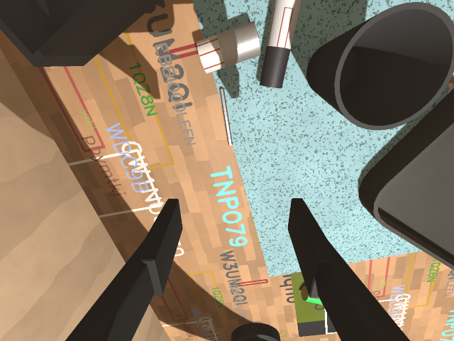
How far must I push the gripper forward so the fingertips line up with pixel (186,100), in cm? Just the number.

12.8

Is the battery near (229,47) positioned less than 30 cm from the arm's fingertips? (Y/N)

Y

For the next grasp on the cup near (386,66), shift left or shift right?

right

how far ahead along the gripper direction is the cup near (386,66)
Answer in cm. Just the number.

8.8

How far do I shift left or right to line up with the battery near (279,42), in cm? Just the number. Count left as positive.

-3.6

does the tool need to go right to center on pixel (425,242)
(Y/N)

Y

